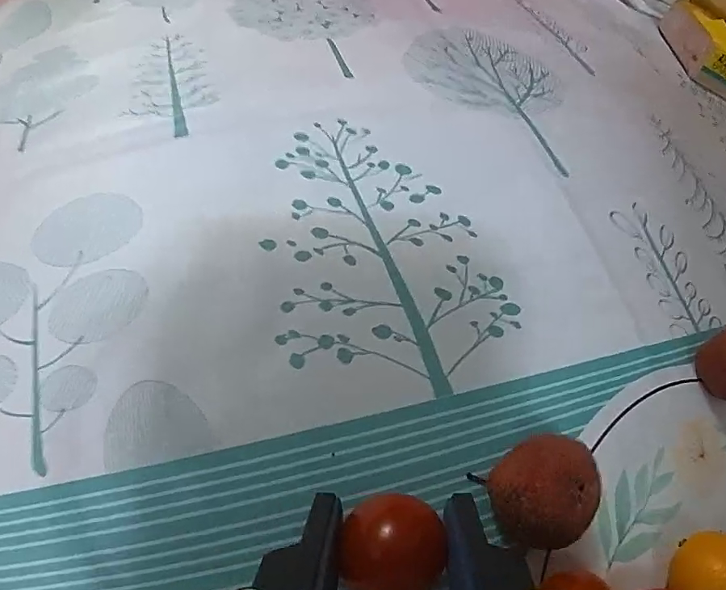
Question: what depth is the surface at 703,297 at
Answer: 190 mm.

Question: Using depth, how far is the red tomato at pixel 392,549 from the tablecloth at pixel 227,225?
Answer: 119 mm.

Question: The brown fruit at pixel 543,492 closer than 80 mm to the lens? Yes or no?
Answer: No.

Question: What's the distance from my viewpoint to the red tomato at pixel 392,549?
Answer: 98 mm.

